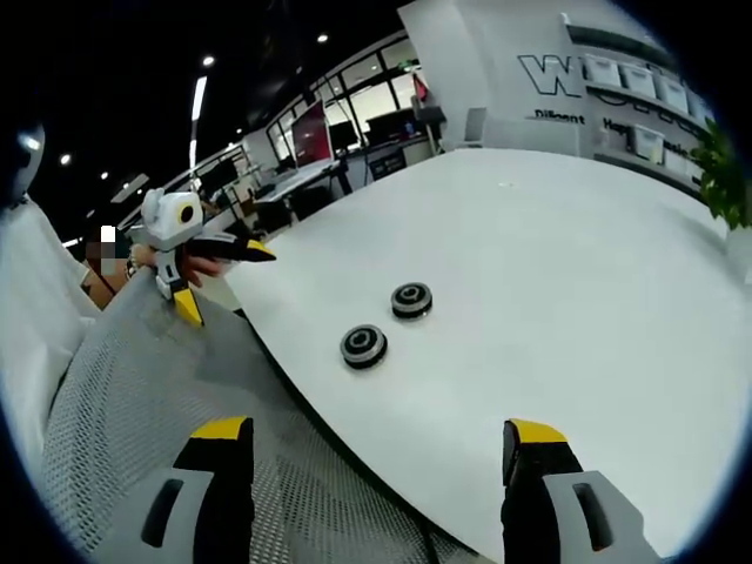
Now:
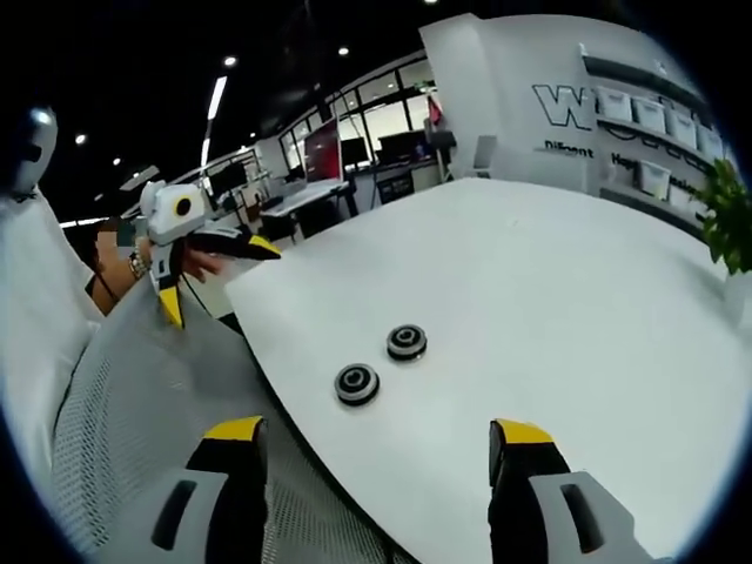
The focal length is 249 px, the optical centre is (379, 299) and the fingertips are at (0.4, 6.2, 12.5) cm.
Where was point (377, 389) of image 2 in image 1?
[384, 349]
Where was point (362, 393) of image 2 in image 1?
[369, 353]
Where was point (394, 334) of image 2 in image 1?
[398, 292]
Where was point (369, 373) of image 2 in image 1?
[375, 333]
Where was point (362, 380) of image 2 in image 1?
[368, 340]
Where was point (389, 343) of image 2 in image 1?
[393, 302]
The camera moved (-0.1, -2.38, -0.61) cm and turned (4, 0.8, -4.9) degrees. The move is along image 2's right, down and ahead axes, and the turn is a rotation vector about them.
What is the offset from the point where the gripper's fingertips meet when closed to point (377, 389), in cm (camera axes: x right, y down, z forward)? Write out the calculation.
Same point in image 1: (384, 349)
Lens distortion: too large to triangulate
Depth ≈ 22.5 cm
Right of the camera ≈ -0.2 cm
Down from the camera ≈ 8.5 cm
From the fingertips = (right, down, depth) - fingertips = (-0.2, 8.5, 22.5) - (0.4, 6.2, 12.5) = (-0.6, 2.3, 10.0) cm
Between the fingers? no
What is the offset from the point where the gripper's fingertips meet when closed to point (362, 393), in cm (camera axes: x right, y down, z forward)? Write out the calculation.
Same point in image 1: (369, 353)
Lens distortion: too large to triangulate
Depth ≈ 21.6 cm
Right of the camera ≈ -1.5 cm
Down from the camera ≈ 8.5 cm
From the fingertips = (right, down, depth) - fingertips = (-1.5, 8.5, 21.6) - (0.4, 6.2, 12.5) = (-1.9, 2.3, 9.1) cm
Between the fingers? no
